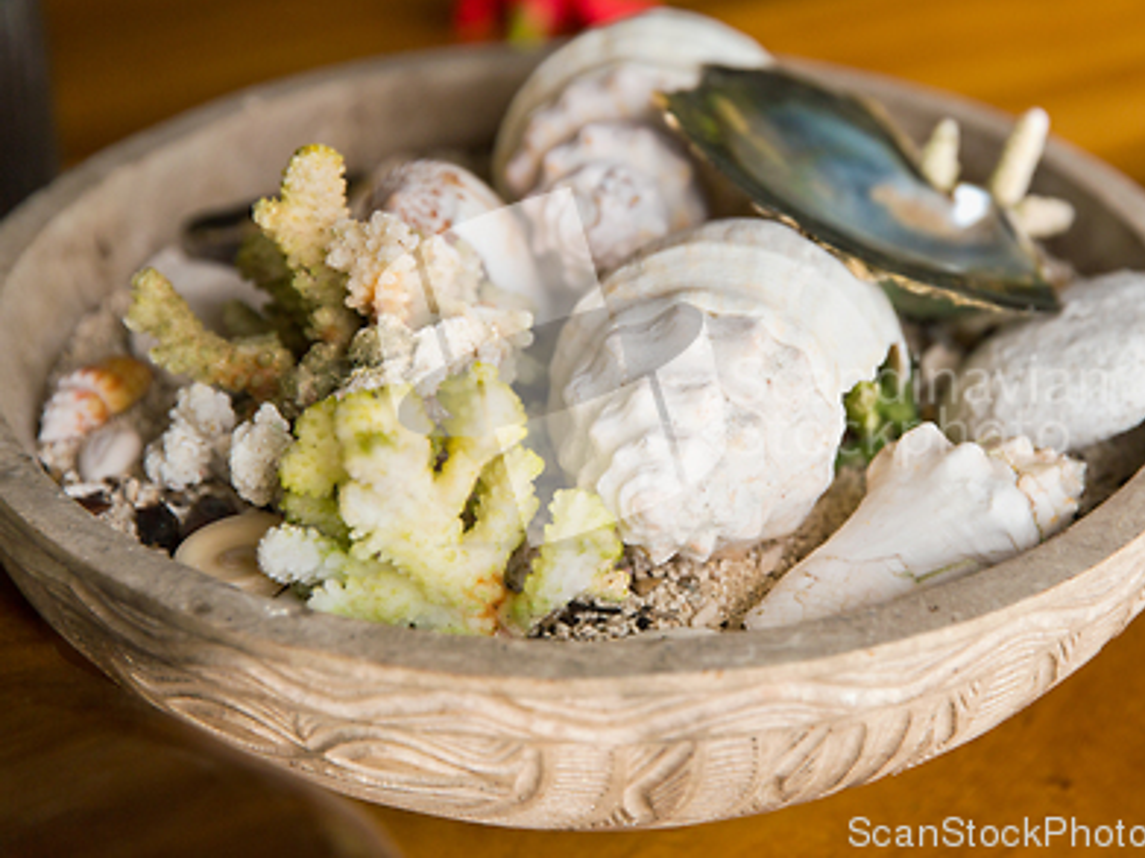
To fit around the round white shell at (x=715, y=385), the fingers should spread 2.7 inches.
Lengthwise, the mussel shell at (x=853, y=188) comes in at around 4.1 inches.
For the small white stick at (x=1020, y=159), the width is 0.4 inches.
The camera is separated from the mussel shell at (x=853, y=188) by 16.4 inches.
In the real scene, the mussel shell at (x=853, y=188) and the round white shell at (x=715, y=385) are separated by 3.5 inches, point to point.
